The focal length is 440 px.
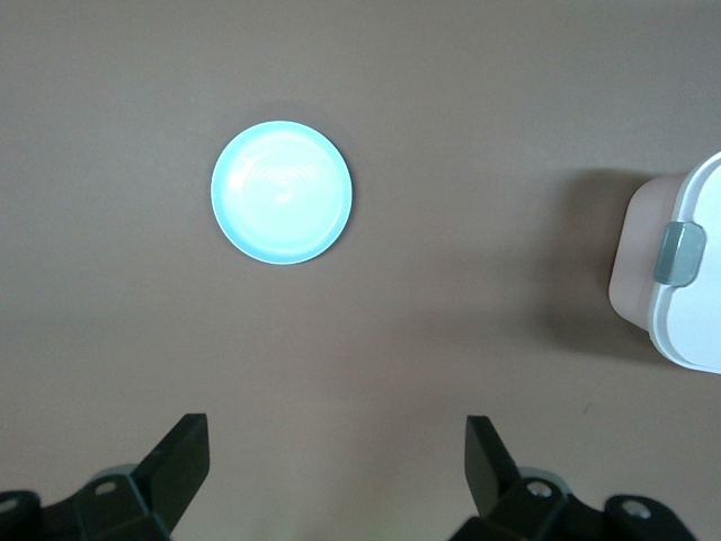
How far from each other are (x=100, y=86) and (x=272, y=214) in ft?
0.920

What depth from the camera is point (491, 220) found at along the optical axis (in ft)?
1.935

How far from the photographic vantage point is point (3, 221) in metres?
0.599

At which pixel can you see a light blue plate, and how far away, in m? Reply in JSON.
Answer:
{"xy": [281, 193], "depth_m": 0.582}

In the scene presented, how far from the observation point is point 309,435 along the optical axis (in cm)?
64.0

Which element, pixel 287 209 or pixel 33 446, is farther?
pixel 33 446

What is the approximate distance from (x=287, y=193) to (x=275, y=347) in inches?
8.54

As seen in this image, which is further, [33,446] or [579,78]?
[33,446]

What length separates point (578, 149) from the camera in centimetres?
57.5

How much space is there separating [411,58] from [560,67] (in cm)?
19.3

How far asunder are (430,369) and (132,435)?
1.485 ft

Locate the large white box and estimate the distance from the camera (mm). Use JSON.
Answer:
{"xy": [691, 271], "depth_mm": 442}

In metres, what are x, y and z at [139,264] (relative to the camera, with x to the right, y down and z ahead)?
(-0.314, -0.015, 0.606)

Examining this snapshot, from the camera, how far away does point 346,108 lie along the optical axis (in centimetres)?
57.1

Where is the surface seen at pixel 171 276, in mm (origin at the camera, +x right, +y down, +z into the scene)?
(-269, 2, 608)

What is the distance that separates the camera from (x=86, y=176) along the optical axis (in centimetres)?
58.9

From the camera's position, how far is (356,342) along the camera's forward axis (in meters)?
0.617

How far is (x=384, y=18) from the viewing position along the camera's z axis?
21.80 inches

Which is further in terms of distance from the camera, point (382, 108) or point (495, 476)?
point (382, 108)
